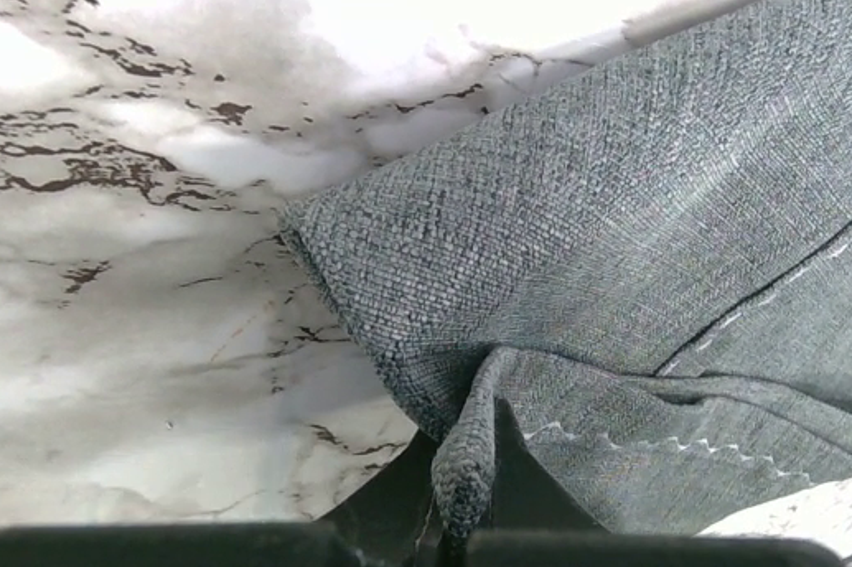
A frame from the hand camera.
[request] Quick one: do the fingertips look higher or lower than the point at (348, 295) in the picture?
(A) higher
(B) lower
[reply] (B) lower
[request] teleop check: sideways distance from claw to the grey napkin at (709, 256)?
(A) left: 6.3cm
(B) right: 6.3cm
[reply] (B) right: 6.3cm
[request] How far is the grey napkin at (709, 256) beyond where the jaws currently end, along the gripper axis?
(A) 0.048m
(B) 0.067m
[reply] (A) 0.048m
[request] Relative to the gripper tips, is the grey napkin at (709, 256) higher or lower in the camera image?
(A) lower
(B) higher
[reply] (B) higher
